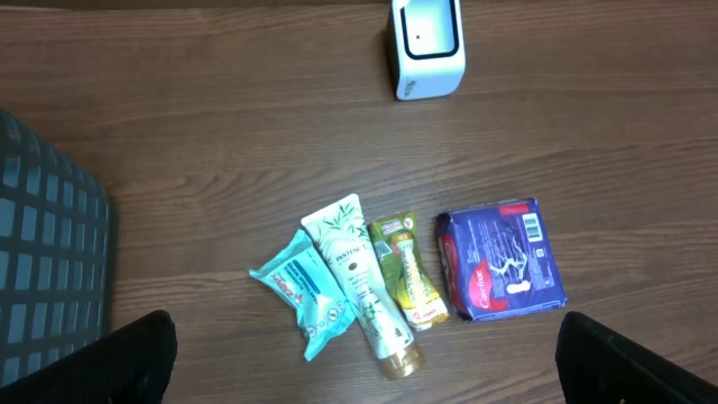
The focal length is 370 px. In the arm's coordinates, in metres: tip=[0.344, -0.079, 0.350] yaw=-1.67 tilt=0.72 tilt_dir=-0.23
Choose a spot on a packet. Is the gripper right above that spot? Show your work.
Packet: pixel (295, 274)
Where the gripper would land: (324, 306)
Error right in the image: about -0.035 m
Error up in the image: about 0.036 m
Image right, in the arm's axes = (cos(yaw), sin(yaw)) = (cos(-1.67), sin(-1.67)) = (-0.099, -0.995)
Image up, in the arm's axes = (-sin(yaw), cos(yaw)) = (0.995, -0.099)
Move = error right * image right + error up * image up = -0.035 * (-0.099, -0.995) + 0.036 * (0.995, -0.099) = (0.039, 0.031) m
New position = tip + move = (0.344, -0.079) + (0.039, 0.031) = (0.383, -0.048) m
Length of the move = sqrt(0.039^2 + 0.031^2) = 0.050 m
Lined up (within 0.02 m)? 0.050 >= 0.02, so no
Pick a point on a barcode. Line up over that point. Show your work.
Barcode: pixel (530, 218)
Where the gripper would land: (324, 306)
Error right in the image: about 0.239 m
Error up in the image: about 0.103 m
Image right, in the arm's axes = (cos(yaw), sin(yaw)) = (cos(-1.67), sin(-1.67)) = (-0.099, -0.995)
Image up, in the arm's axes = (-sin(yaw), cos(yaw)) = (0.995, -0.099)
Move = error right * image right + error up * image up = 0.239 * (-0.099, -0.995) + 0.103 * (0.995, -0.099) = (0.079, -0.248) m
New position = tip + move = (0.344, -0.079) + (0.079, -0.248) = (0.423, -0.327) m
Length of the move = sqrt(0.079^2 + (-0.248)^2) = 0.260 m
Lined up before moving (within 0.02 m)? 0.260 >= 0.02, so no
